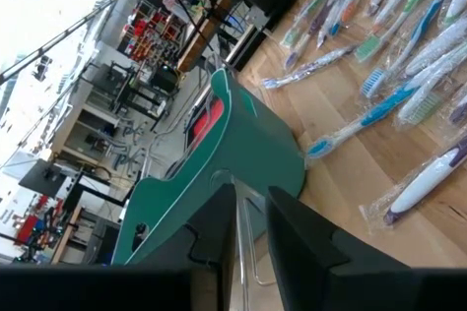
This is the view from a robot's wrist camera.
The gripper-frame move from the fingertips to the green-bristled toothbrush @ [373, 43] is 0.157 m right, 0.046 m up and 0.279 m forward.
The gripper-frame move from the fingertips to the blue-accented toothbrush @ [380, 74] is 0.144 m right, 0.018 m up and 0.225 m forward.
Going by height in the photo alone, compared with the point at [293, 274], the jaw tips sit higher.
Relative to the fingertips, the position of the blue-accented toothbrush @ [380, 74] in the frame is higher.
